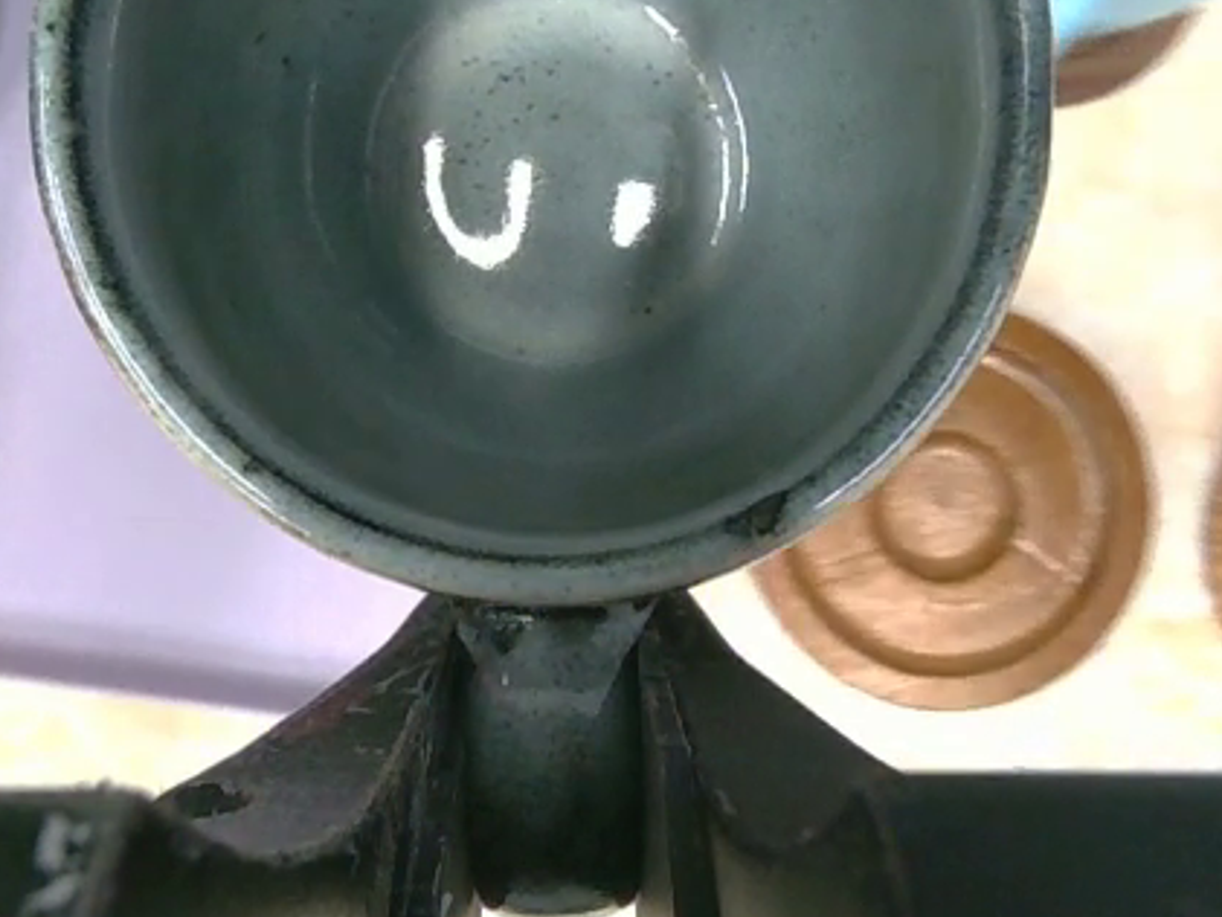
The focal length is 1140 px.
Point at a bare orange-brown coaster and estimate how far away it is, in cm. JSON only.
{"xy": [979, 576], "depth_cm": 30.8}
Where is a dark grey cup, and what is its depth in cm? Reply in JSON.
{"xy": [541, 91], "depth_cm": 11.7}
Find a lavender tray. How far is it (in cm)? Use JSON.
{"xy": [62, 547], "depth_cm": 31.8}
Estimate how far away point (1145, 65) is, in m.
0.306
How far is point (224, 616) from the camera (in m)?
0.318
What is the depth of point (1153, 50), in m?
0.306
